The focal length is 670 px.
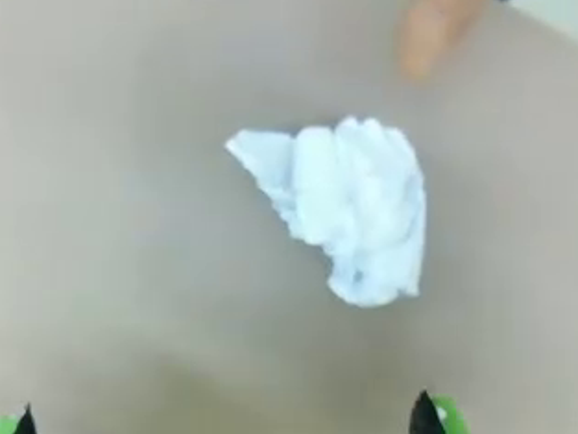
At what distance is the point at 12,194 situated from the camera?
0.229 m

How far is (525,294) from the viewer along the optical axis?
23.3 cm

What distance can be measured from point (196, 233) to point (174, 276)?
0.016 metres

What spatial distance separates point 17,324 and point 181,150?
3.38 inches

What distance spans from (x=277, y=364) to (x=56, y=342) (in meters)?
0.079

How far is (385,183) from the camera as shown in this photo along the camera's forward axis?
0.203 meters

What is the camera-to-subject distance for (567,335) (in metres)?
0.233

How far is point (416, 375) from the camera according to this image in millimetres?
231

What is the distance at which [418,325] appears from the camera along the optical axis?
23.1 centimetres

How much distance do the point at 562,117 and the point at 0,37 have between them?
209 mm

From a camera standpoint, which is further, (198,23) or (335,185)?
(198,23)

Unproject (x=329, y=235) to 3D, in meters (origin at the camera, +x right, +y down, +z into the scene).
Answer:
(0.012, 0.005, 0.205)

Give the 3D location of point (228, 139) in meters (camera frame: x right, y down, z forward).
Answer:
(-0.021, -0.027, 0.232)

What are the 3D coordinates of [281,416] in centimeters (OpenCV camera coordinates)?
(-0.2, 6.9, 22.9)

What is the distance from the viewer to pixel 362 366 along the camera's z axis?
0.230 metres

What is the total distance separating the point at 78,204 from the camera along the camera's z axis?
0.229 m

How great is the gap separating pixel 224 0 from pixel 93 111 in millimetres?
61

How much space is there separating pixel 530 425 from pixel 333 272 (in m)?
0.095

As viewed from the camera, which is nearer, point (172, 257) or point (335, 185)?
point (335, 185)

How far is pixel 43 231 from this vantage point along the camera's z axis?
9.00 inches
